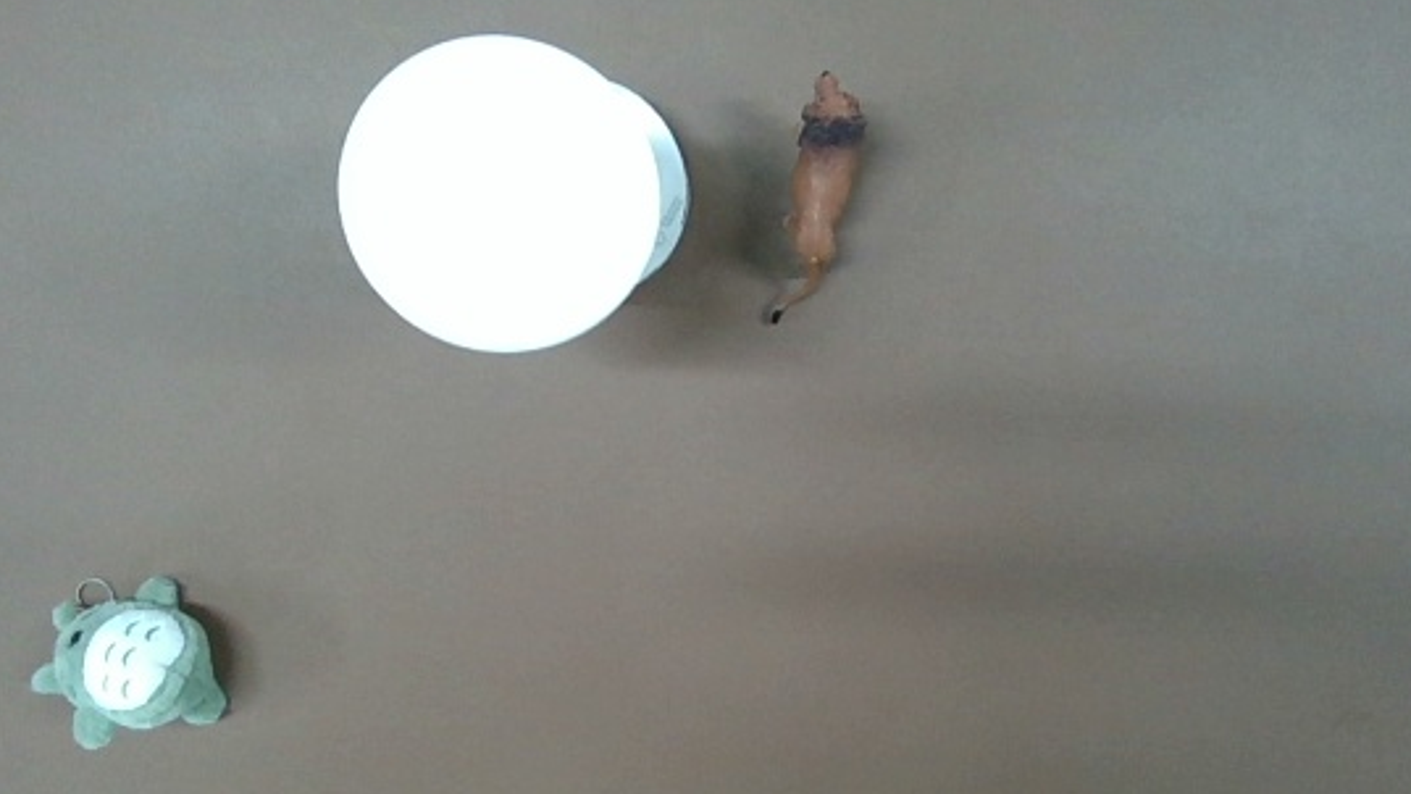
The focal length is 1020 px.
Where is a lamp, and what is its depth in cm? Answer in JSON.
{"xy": [511, 182], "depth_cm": 36.6}
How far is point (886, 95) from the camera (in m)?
0.567
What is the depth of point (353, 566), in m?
0.644
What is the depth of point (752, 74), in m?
0.566
